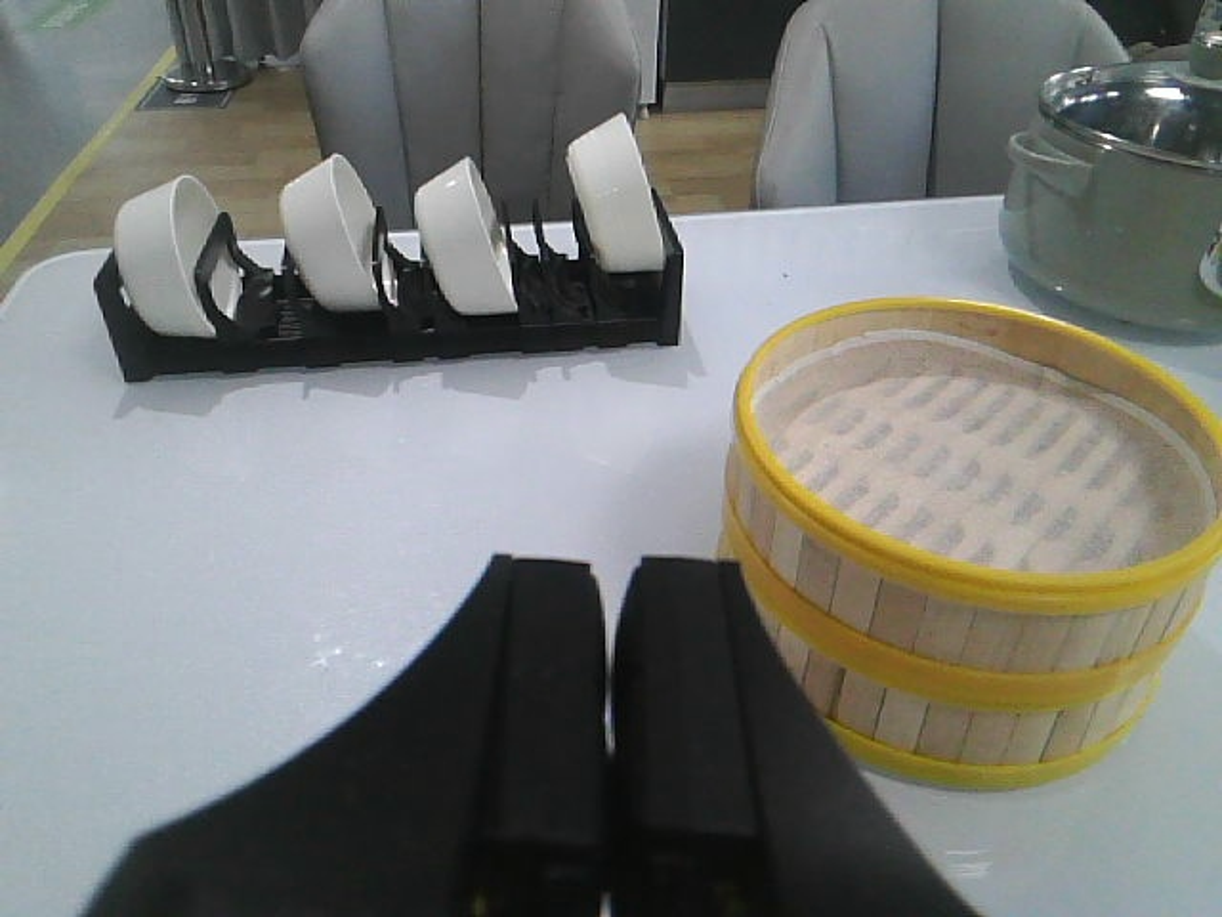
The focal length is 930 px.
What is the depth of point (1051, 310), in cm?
75.5
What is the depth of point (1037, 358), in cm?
50.2
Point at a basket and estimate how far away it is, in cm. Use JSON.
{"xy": [974, 533], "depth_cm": 41.5}
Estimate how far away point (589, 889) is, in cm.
7.1
